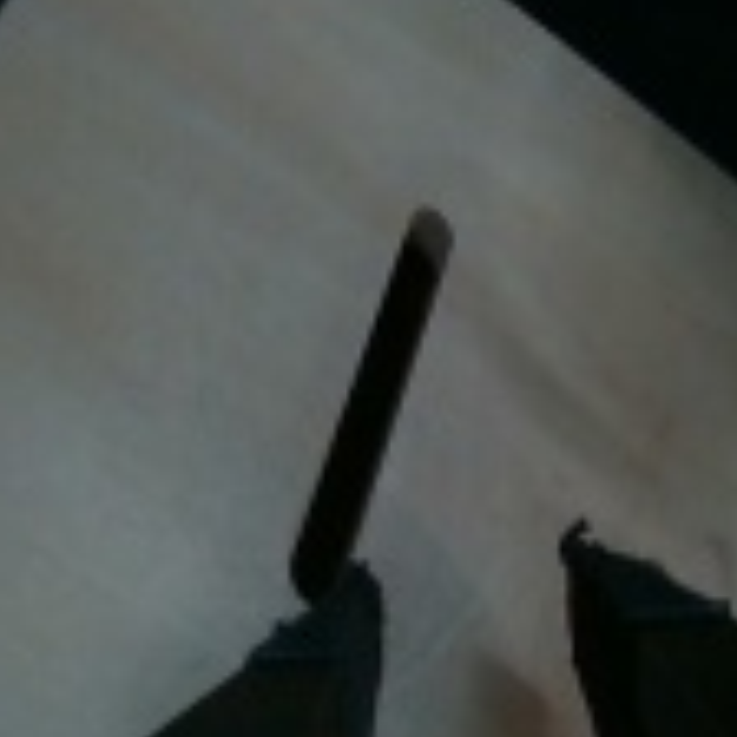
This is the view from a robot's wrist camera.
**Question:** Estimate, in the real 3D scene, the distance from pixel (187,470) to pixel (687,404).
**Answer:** 9.6 centimetres

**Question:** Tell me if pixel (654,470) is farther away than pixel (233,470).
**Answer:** Yes

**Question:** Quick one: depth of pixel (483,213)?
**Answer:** 19.5 centimetres or so.

